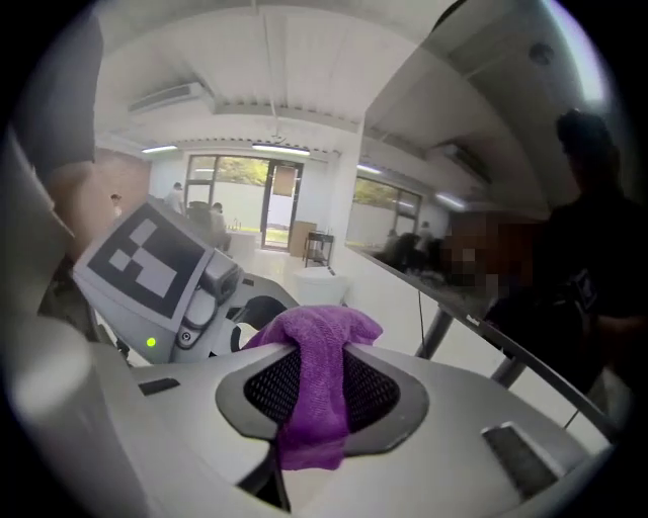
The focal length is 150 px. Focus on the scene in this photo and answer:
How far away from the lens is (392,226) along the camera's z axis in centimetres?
38.0

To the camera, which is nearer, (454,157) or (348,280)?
(454,157)

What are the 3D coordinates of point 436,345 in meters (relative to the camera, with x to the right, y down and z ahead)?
(0.309, 0.237, 0.340)

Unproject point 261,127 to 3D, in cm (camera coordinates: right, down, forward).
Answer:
(-124.4, -256.9, 229.4)

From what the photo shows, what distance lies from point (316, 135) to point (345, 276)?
281.5 cm

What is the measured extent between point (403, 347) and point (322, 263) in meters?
2.314

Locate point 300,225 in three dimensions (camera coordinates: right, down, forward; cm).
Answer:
(-64.2, -88.0, 373.6)

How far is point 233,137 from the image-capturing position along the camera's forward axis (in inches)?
101.54

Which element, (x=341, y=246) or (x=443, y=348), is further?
(x=341, y=246)

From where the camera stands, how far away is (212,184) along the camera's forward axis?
3.178 metres

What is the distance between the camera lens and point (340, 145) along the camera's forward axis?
2.850m

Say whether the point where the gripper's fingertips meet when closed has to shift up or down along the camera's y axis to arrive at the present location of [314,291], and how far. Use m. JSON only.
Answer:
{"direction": "down", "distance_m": 0.309}

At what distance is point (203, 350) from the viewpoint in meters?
0.082

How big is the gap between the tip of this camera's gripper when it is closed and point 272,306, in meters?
0.076

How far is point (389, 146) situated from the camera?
0.400 meters

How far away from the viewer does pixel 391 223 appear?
0.384 meters

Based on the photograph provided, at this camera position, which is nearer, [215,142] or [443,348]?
[443,348]

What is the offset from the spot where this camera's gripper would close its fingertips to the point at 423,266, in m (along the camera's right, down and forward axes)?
(0.192, -0.041, 0.156)

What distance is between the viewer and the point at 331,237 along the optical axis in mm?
2856

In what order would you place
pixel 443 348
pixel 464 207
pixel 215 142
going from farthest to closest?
pixel 215 142 > pixel 443 348 > pixel 464 207

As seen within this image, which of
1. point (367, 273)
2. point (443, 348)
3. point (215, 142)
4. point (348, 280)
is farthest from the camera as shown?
point (215, 142)

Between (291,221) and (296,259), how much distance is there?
100.6 centimetres

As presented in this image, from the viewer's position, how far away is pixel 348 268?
2084 millimetres

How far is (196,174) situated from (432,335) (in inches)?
201.18

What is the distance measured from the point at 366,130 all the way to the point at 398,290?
3.560ft

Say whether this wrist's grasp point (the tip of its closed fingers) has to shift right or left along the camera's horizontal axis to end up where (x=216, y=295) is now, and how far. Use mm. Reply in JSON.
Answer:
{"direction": "left", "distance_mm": 75}

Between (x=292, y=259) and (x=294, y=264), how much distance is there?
0.278 metres
